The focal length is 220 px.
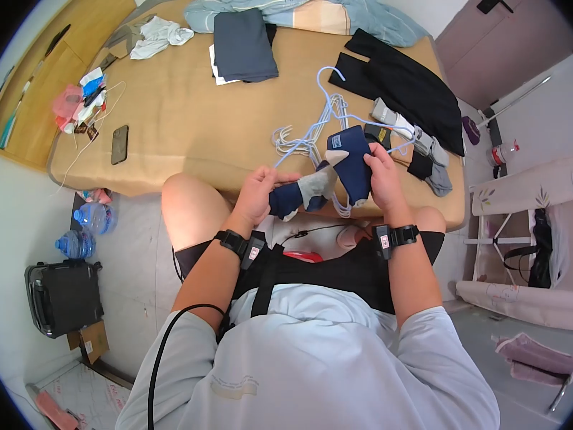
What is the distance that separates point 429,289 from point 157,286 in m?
1.133

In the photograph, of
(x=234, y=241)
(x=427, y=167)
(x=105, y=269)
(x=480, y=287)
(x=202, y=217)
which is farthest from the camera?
(x=105, y=269)

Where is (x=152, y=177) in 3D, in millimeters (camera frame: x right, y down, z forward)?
(-437, -124, 614)

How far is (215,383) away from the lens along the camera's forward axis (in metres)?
0.202

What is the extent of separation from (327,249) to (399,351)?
2.291 feet

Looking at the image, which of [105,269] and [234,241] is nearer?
[234,241]

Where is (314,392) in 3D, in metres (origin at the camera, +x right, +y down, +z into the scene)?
(0.032, 0.217, 0.201)

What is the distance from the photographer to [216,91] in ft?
2.115

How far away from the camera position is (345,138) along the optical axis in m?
0.425

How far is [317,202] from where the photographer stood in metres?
0.541

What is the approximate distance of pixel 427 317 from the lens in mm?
307

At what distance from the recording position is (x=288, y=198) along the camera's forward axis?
479 millimetres

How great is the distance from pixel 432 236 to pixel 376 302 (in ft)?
0.835

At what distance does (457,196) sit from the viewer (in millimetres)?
625

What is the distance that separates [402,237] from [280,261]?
0.284 metres

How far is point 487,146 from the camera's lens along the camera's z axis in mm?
1073

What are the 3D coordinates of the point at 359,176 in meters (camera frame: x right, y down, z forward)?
(0.144, -0.077, 0.415)

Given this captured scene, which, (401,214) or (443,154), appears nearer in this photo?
(401,214)

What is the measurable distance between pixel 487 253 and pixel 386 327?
1055mm

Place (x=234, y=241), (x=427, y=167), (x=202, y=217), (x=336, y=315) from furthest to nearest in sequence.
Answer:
1. (x=427, y=167)
2. (x=202, y=217)
3. (x=234, y=241)
4. (x=336, y=315)

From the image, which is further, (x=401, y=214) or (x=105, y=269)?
(x=105, y=269)

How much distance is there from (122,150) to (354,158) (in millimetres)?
739

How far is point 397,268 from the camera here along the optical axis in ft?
1.256
